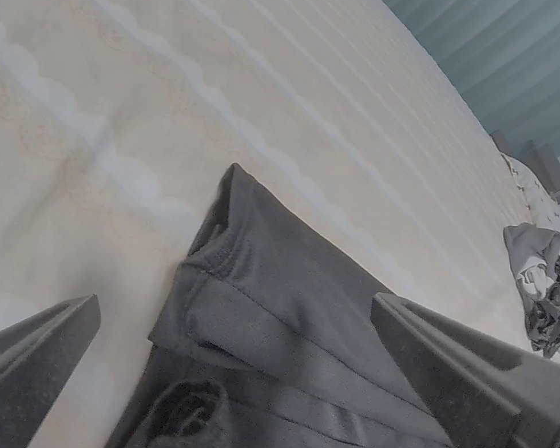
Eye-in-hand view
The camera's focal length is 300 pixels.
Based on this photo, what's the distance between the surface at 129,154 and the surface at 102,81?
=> 4.5 cm
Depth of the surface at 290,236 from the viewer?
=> 16.6 cm
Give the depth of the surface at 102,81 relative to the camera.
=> 12.3 cm
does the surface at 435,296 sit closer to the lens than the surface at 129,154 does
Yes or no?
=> no
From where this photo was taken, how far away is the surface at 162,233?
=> 12.7 cm
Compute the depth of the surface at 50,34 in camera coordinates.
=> 10.6 cm
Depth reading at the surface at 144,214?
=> 12.3 cm
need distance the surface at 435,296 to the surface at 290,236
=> 19.3 cm
